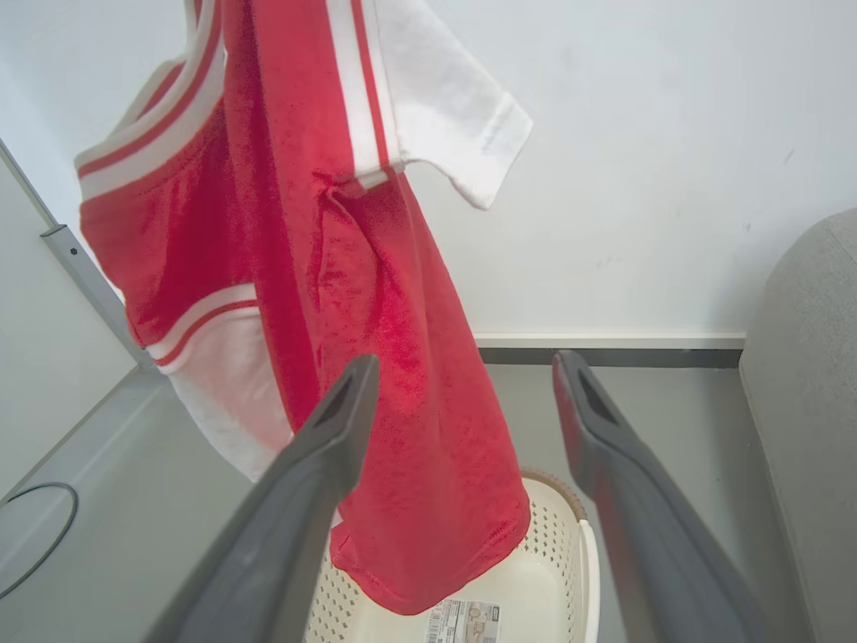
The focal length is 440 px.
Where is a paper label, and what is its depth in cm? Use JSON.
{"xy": [462, 619], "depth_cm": 46.3}
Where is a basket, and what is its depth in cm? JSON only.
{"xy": [541, 583], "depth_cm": 47.6}
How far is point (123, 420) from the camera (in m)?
0.886
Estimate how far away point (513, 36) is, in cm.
52.2
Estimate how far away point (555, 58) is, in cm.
52.8
